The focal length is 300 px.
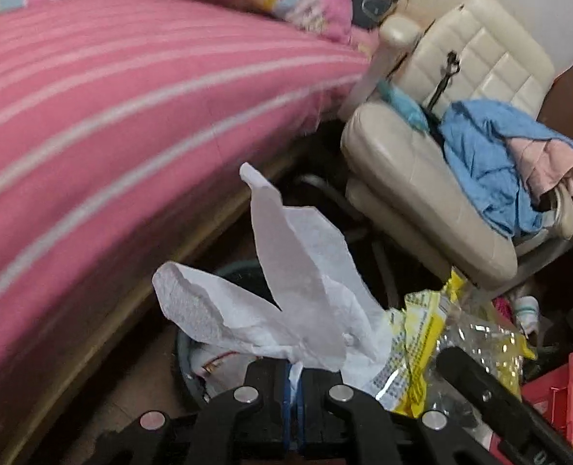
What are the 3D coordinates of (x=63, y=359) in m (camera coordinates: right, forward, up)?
(-0.247, 0.237, -0.131)

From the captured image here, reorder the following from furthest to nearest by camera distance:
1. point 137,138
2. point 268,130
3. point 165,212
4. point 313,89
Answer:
point 313,89, point 268,130, point 165,212, point 137,138

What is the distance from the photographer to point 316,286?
10.8 cm

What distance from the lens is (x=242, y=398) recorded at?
7.3cm

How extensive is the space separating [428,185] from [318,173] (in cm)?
63.1

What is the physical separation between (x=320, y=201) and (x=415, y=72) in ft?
1.837

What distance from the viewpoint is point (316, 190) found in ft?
3.612

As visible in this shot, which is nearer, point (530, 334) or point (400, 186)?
point (400, 186)

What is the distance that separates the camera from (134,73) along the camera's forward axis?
262 mm

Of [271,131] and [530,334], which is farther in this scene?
[530,334]

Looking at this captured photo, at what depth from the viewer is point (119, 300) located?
32.9cm

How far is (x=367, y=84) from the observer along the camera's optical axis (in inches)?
22.32

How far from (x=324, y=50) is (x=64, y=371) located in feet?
2.791

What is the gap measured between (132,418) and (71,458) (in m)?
0.173

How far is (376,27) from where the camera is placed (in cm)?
103.4

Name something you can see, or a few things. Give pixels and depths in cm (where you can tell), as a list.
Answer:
- white tissue (294,285)
- wrapper (421,348)
- dark round bin (249,277): 44.4 cm

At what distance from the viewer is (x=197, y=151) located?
12.82 inches

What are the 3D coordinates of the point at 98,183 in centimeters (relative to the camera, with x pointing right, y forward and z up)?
(-16.2, 22.1, 4.6)
